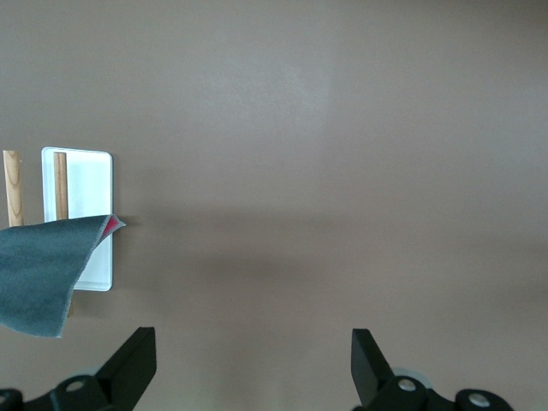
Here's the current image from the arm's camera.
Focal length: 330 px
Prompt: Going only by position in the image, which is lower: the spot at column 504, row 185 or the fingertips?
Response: The fingertips are lower in the image.

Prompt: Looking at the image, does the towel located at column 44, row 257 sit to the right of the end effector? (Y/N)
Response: N

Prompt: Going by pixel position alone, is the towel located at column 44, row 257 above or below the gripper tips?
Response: In the picture, the towel located at column 44, row 257 is above the gripper tips.

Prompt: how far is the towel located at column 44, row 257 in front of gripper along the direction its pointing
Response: Looks like 265 mm.

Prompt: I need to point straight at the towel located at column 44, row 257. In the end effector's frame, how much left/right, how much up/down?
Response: Go 293 mm to the left and 24 mm down.

